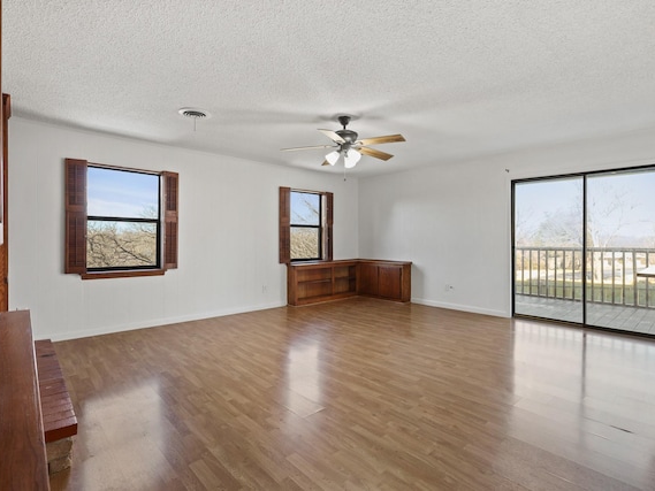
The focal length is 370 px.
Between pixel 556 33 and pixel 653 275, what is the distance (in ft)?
7.91

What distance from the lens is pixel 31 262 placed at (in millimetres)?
4206

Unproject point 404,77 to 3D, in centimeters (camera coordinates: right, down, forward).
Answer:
(60, -131, 288)

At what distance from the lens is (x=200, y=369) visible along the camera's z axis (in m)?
3.42

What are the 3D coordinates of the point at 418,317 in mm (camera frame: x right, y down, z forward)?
(1363, 1083, 5528)

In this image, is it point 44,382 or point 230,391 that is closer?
point 44,382

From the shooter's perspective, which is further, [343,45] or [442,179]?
[442,179]

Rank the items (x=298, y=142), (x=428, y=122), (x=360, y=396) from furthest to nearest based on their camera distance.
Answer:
(x=298, y=142), (x=428, y=122), (x=360, y=396)

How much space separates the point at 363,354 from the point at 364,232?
4287mm

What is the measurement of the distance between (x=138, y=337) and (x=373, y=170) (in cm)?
467

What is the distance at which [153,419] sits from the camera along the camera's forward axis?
2515 mm

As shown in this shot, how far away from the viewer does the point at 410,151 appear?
535 centimetres

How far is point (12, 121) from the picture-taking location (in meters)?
4.04

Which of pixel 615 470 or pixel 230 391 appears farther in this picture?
pixel 230 391

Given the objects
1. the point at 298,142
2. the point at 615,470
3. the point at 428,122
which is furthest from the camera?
the point at 298,142

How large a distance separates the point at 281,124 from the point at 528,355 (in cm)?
358

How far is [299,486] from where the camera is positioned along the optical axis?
1838mm

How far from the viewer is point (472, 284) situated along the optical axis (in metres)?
5.94

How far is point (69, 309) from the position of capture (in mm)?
4443

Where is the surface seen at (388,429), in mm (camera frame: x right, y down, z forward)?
(389, 1169, 2352)

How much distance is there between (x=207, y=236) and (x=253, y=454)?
13.0ft

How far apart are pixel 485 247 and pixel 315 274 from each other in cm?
292

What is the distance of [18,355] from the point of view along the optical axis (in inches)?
52.6
